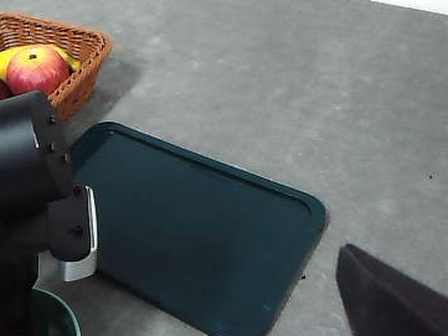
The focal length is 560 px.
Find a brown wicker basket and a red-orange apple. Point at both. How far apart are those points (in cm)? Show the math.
Brown wicker basket: at (1, 31), depth ≈ 72.3 cm
Red-orange apple: at (37, 68), depth ≈ 60.0 cm
Offset in the image plane ≈ 9.2 cm
Depth offset = 72.3 − 60.0 = 12.3 cm
Distance = √(offset in the image plane² + depth offset²) = √(9.2² + 12.3²) = 15.4 cm
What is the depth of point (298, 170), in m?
0.547
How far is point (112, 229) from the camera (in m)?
0.513
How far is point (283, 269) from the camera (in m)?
0.463
